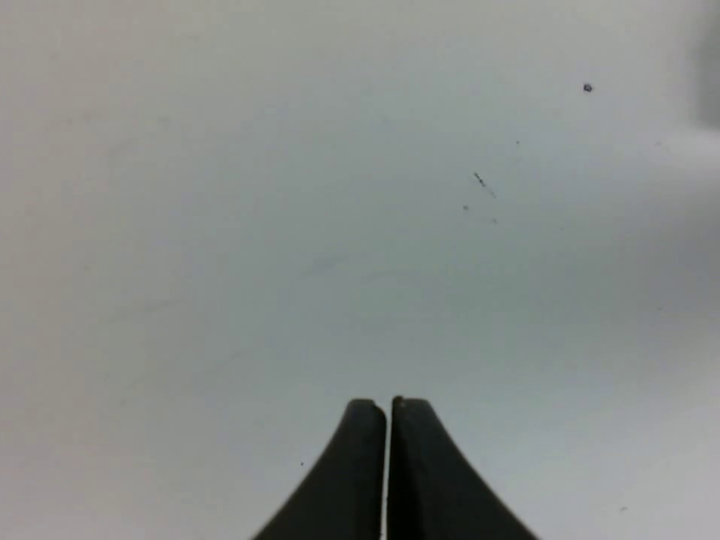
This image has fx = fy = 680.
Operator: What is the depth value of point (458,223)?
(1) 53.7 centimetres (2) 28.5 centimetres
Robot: 2
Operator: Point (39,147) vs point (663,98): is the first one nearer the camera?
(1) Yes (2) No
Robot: 1
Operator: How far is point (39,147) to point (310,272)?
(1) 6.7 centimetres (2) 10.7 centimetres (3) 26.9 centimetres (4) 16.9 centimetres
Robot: 2
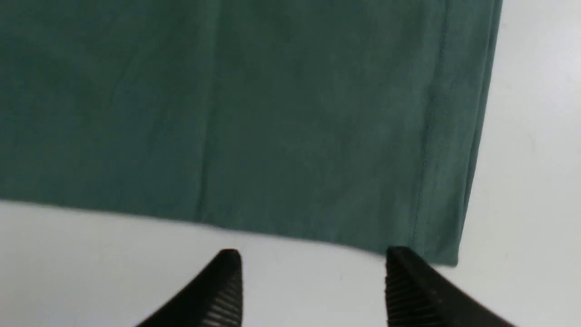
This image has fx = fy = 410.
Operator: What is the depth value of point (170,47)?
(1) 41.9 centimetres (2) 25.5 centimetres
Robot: 2
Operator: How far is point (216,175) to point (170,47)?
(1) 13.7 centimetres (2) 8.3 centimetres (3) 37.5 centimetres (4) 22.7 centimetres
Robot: 2
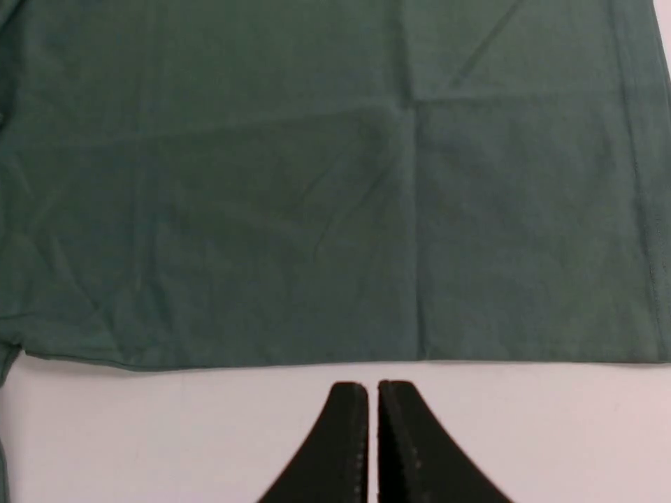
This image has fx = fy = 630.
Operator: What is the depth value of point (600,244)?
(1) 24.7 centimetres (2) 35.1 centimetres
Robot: 2
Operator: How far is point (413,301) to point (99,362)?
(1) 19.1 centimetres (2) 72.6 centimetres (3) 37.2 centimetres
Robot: 1
